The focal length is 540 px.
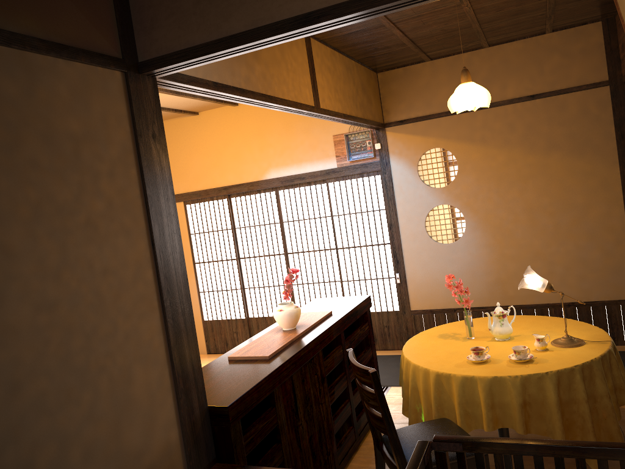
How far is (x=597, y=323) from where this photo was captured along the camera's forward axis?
5.21m

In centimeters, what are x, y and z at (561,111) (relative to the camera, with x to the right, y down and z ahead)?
(238, -102, 516)

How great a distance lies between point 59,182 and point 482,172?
4.49 metres

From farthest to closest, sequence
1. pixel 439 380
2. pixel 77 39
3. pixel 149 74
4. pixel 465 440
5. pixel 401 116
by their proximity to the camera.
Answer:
1. pixel 401 116
2. pixel 439 380
3. pixel 149 74
4. pixel 77 39
5. pixel 465 440

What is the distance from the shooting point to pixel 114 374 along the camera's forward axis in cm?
196

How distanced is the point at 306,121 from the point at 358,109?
124cm

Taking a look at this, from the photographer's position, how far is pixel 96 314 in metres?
1.92

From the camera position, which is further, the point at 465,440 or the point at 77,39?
the point at 77,39

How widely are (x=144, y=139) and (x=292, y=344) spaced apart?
5.20 ft

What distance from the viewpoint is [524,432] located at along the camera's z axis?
9.59 ft

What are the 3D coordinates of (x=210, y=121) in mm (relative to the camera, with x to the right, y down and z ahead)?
(-1253, -1195, 6670)

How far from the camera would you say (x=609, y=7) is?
457cm

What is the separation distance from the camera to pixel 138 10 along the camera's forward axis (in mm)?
2243

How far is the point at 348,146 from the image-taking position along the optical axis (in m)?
5.99

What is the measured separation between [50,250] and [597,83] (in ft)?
16.3

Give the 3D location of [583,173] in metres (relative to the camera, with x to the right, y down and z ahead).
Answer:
(2.58, -0.43, 5.14)

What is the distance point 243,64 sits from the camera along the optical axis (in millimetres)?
3110

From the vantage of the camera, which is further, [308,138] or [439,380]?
[308,138]

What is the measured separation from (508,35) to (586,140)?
123cm

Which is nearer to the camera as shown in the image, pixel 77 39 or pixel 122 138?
pixel 77 39

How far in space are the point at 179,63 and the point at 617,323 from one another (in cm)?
481

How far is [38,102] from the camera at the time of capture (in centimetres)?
180

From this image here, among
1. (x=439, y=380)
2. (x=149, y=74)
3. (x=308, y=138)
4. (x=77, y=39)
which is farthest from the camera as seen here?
(x=308, y=138)
